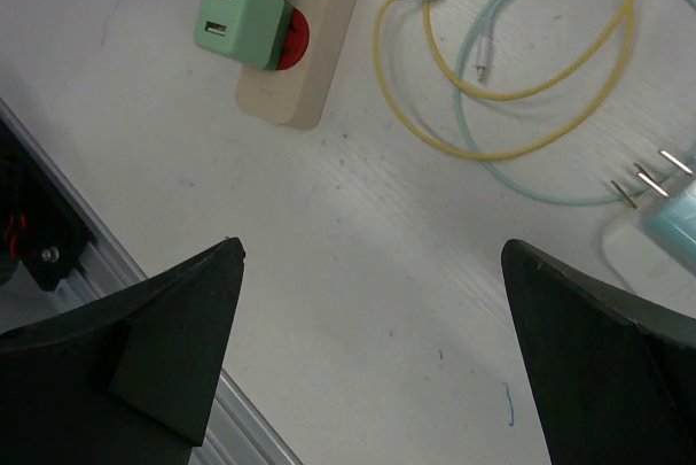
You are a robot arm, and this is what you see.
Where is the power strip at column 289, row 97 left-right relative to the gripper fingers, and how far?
0.049 meters to the left
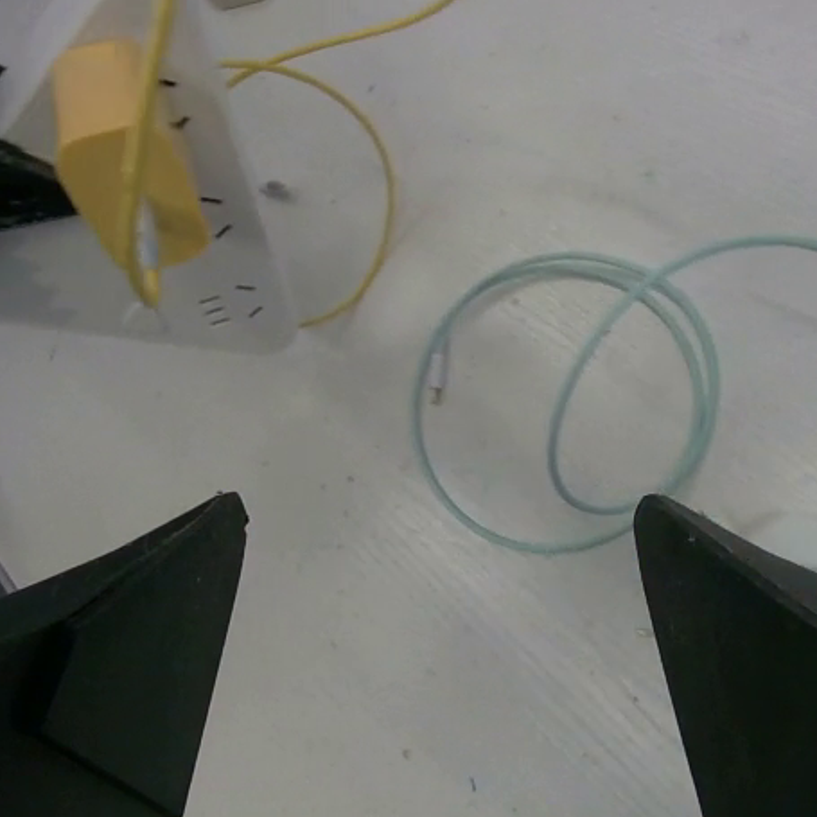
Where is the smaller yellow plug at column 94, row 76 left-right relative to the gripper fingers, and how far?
0.084 meters to the left
